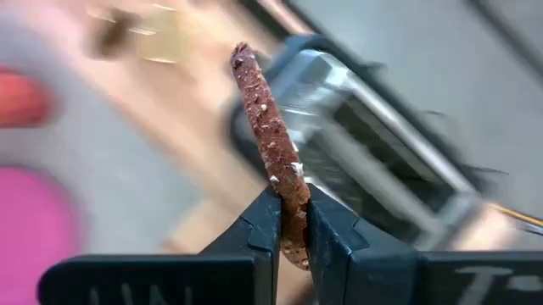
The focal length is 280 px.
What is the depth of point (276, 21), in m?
0.397
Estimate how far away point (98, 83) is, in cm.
39.5
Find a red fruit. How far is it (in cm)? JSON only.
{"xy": [25, 102], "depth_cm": 32.6}
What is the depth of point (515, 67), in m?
0.960
